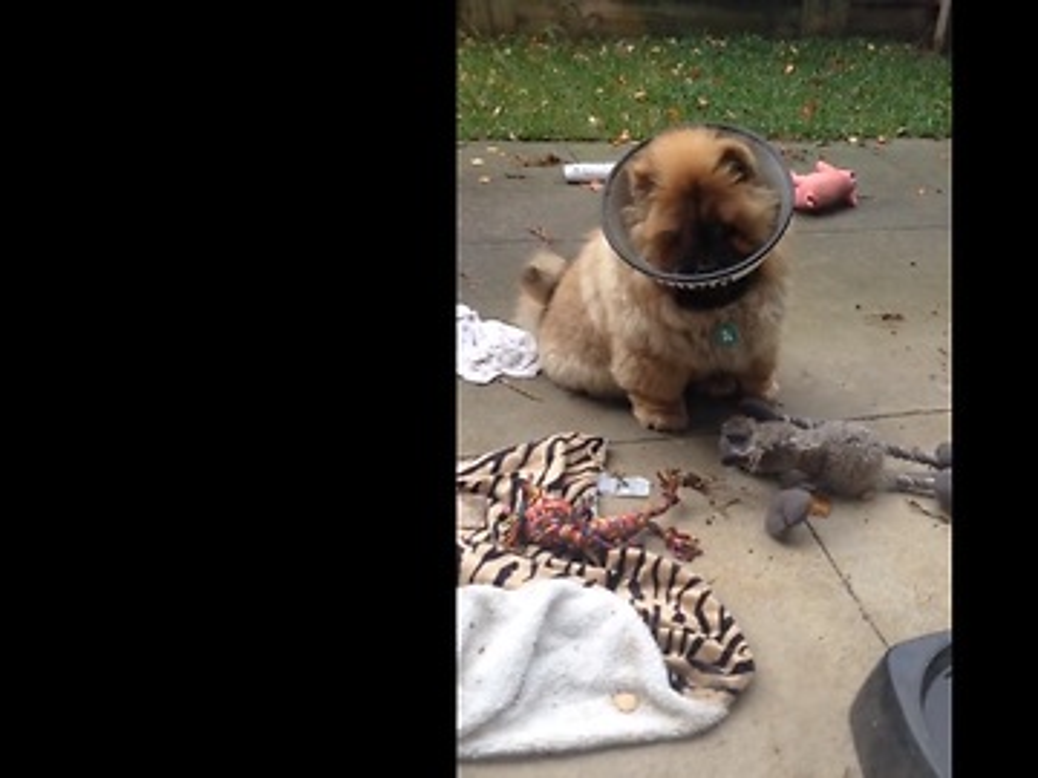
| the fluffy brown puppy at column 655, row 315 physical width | 0.3 meters |
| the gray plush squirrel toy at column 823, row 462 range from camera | 2.0 meters |
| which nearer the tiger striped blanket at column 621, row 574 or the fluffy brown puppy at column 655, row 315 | the tiger striped blanket |
